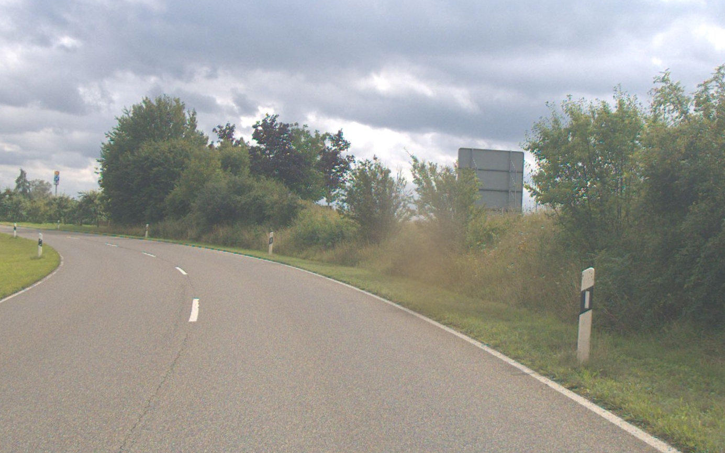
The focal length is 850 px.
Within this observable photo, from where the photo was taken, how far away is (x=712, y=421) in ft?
22.1

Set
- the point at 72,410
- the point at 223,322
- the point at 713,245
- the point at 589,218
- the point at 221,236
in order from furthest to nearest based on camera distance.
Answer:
the point at 221,236 → the point at 589,218 → the point at 223,322 → the point at 713,245 → the point at 72,410

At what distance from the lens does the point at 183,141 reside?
71566 millimetres

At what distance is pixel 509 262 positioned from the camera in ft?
66.0

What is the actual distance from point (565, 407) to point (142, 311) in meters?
9.47

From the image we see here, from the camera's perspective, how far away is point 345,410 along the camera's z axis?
7032mm

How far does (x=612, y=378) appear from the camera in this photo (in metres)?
8.16

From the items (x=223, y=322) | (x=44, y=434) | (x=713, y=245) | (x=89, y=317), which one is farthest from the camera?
(x=89, y=317)

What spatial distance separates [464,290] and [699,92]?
790cm

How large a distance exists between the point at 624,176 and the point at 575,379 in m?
7.61

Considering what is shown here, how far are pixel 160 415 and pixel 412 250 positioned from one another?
65.1 ft

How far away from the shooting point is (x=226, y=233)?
49.3 meters

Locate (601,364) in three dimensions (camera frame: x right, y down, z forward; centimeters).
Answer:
(253, 139, 905)

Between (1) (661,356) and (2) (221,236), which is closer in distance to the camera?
(1) (661,356)

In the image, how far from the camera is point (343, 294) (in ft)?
59.7

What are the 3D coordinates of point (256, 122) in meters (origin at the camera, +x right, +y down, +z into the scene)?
(-8.81, -8.22, 69.94)

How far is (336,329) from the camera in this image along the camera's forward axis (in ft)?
40.7

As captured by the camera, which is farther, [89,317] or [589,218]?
[589,218]

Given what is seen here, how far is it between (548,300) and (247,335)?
649cm

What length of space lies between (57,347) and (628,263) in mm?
8163

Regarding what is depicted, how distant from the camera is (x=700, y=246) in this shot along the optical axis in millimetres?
11191

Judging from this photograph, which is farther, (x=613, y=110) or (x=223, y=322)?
(x=613, y=110)

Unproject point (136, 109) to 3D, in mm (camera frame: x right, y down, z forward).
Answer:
(-20682, -10210, 76482)
